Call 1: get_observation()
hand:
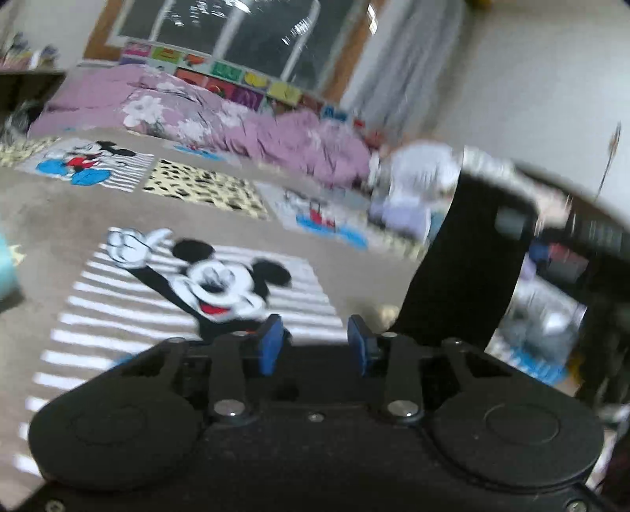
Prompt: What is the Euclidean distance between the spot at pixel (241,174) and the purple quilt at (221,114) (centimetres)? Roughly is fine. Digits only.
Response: 51

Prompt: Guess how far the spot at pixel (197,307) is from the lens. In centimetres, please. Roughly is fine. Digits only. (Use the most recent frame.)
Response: 27

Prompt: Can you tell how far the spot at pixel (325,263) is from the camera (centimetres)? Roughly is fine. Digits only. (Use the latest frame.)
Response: 50

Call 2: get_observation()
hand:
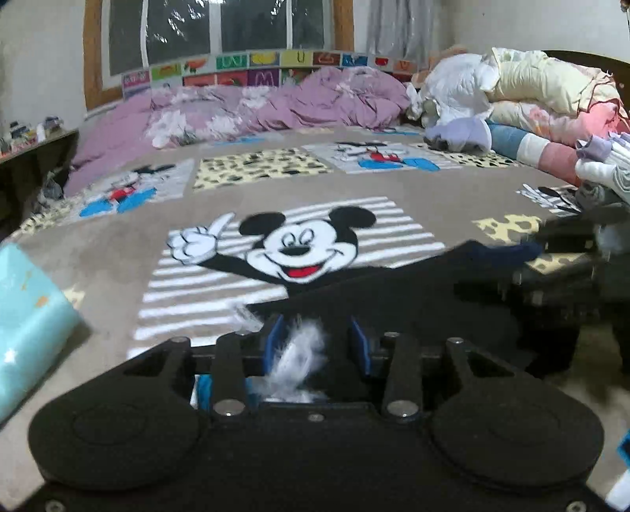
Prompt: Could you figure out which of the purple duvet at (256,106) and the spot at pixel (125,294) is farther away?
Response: purple duvet at (256,106)

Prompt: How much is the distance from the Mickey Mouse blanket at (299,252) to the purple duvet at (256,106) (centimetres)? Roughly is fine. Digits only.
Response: 106

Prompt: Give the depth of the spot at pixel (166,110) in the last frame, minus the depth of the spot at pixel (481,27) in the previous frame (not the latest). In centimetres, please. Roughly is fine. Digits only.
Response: -38

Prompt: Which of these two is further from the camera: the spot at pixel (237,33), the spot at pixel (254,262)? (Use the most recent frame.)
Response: spot at pixel (237,33)

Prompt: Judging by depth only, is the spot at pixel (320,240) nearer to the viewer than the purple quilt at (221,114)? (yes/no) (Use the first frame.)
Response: yes

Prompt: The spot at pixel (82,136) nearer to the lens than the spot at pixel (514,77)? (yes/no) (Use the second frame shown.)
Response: no

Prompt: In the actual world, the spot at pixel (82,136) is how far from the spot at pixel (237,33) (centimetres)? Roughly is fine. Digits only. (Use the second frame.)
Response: 101

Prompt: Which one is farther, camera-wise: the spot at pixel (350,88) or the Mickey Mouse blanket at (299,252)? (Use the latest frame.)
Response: spot at pixel (350,88)

